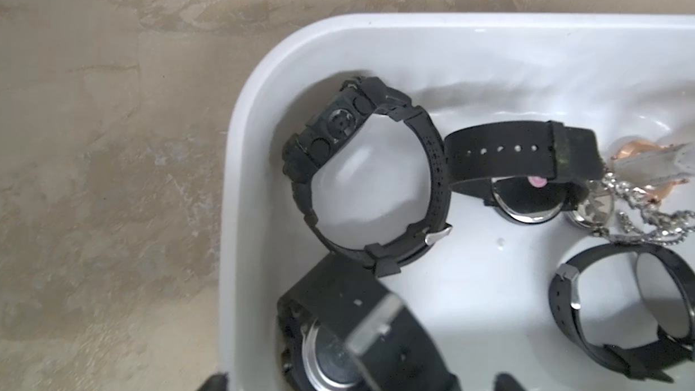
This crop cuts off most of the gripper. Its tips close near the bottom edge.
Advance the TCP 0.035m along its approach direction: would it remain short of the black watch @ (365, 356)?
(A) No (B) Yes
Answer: A
